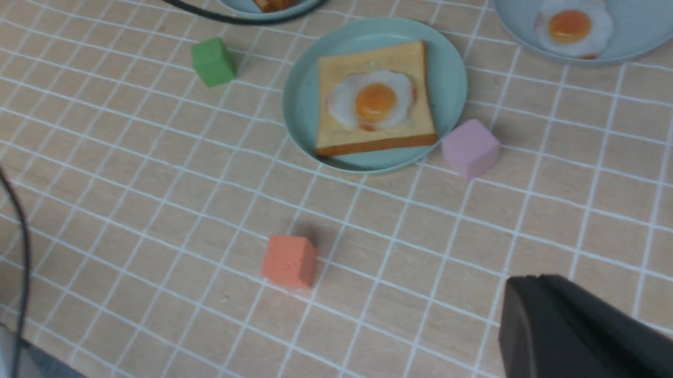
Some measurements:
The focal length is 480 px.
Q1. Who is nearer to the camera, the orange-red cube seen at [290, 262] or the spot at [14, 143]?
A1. The orange-red cube seen at [290, 262].

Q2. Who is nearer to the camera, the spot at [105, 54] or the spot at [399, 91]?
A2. The spot at [399, 91].

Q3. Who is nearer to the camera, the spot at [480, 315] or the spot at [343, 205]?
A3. The spot at [480, 315].

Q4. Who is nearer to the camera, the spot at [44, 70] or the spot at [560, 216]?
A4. The spot at [560, 216].

